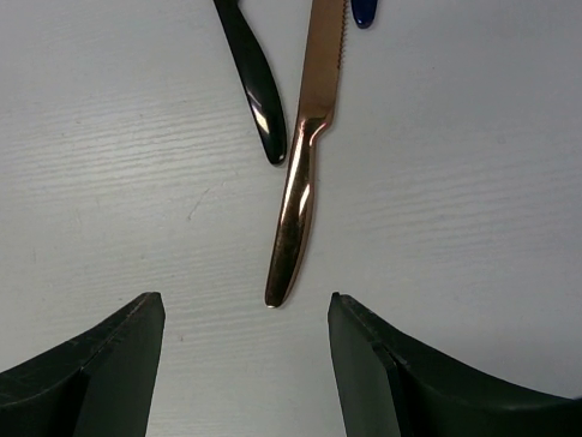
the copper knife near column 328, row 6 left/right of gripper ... Right
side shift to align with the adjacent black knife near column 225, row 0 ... Left 0.4 inches
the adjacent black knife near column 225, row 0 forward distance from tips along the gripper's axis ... 7.3 inches
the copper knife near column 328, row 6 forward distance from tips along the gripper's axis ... 6.8 inches
